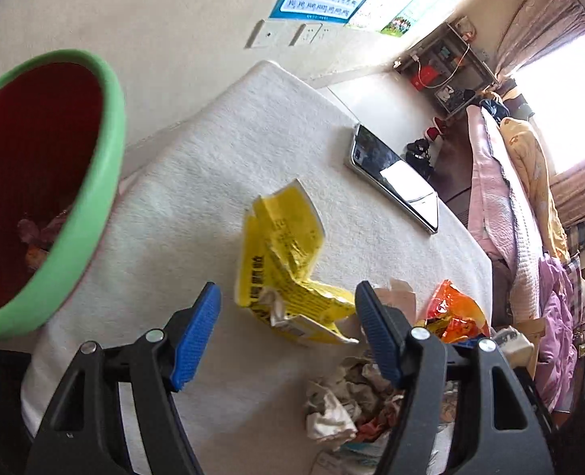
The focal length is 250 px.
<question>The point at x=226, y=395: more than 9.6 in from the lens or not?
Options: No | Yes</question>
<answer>No</answer>
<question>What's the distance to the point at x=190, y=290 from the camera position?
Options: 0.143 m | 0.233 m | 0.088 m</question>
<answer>0.143 m</answer>
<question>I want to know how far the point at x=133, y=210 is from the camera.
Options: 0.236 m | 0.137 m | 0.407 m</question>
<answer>0.137 m</answer>
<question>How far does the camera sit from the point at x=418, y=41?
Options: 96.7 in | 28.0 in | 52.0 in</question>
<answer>52.0 in</answer>
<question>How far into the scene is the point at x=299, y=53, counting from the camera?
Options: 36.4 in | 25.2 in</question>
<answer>25.2 in</answer>
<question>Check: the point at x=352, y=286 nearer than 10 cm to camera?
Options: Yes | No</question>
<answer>No</answer>
